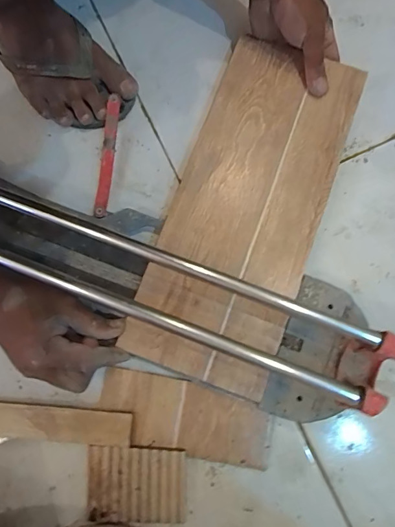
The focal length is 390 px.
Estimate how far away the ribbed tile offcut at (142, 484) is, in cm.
40.2
